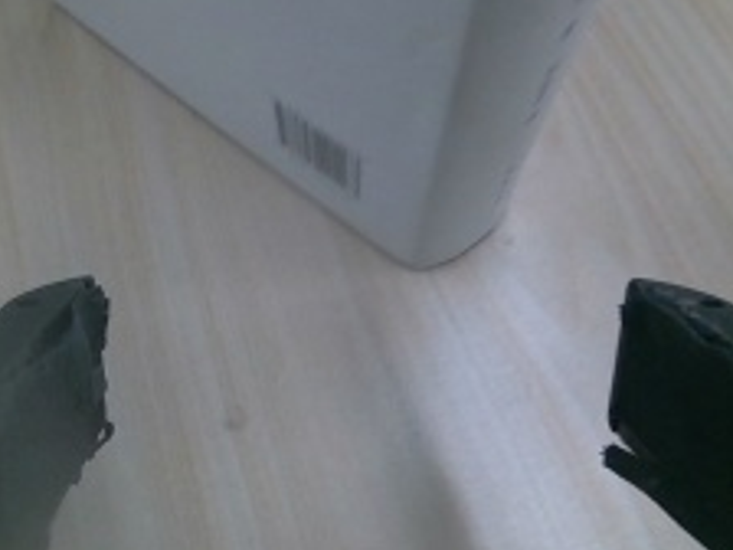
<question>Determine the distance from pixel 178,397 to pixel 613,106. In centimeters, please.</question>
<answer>Roughly 14.5 cm in a straight line.</answer>
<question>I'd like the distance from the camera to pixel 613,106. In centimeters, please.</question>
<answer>I'd say 21.0 cm.</answer>
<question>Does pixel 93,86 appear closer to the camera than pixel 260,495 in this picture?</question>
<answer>no</answer>
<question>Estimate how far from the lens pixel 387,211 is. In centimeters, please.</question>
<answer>Roughly 17.1 cm.</answer>
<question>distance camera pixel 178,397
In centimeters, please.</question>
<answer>Estimated at 17.2 cm.</answer>
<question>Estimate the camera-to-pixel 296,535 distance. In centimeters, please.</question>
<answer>Maybe 16.1 cm.</answer>
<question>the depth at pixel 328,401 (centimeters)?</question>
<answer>About 17.3 cm.</answer>
